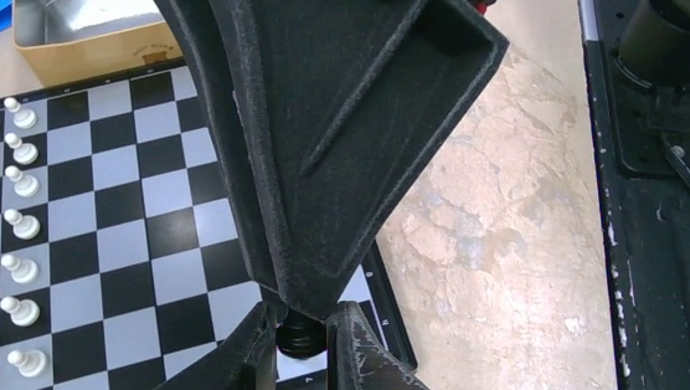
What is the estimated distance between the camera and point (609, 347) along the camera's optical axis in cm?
31.7

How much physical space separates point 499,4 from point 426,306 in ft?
0.92

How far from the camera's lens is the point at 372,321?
31.2cm

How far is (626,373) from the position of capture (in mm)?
307

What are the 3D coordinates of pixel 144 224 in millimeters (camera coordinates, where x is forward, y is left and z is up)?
(349, 132, -20)

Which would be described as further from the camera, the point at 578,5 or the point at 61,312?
the point at 578,5

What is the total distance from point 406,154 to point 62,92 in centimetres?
36.9

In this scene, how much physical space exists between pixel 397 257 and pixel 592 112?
0.19 metres

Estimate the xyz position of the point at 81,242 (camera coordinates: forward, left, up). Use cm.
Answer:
(34.3, 17.2, -3.1)

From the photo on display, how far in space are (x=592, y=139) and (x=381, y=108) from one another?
12.65 inches

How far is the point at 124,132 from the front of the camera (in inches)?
15.27

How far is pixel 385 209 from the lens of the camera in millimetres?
130

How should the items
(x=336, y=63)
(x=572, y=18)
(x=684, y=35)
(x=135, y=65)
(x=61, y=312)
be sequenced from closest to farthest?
(x=336, y=63), (x=61, y=312), (x=684, y=35), (x=135, y=65), (x=572, y=18)

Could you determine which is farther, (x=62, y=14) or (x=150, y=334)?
(x=62, y=14)

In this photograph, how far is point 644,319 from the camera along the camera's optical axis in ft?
1.06

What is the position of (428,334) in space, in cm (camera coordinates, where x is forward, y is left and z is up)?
(32.4, -5.1, -8.6)

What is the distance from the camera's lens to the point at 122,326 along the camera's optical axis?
0.31m

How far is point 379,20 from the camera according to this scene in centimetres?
12.5

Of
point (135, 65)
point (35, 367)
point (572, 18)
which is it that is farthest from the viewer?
point (572, 18)

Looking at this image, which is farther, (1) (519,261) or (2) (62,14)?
(2) (62,14)

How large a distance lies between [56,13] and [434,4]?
1.506 ft

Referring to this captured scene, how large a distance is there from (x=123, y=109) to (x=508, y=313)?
1.010 feet

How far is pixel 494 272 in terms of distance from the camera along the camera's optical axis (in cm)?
34.4
